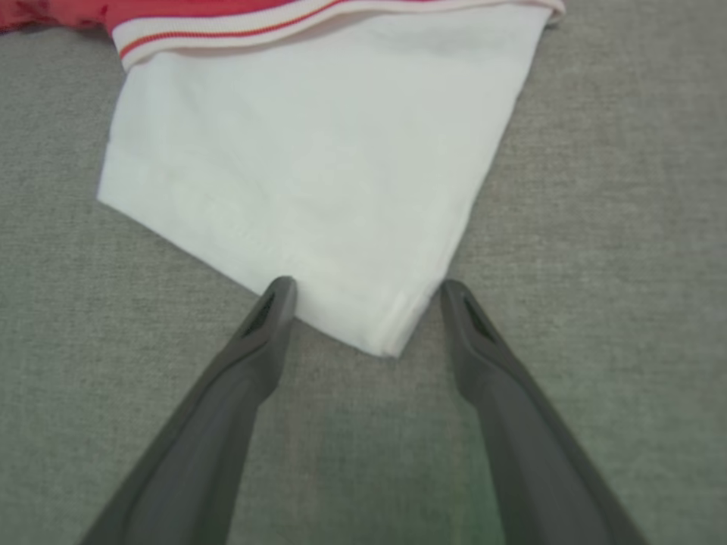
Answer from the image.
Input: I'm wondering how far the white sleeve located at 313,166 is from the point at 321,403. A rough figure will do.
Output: about 7 cm
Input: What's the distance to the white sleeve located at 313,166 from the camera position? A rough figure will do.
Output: about 12 cm
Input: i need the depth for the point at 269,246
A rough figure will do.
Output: about 11 cm
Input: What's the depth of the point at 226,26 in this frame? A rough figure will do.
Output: about 13 cm
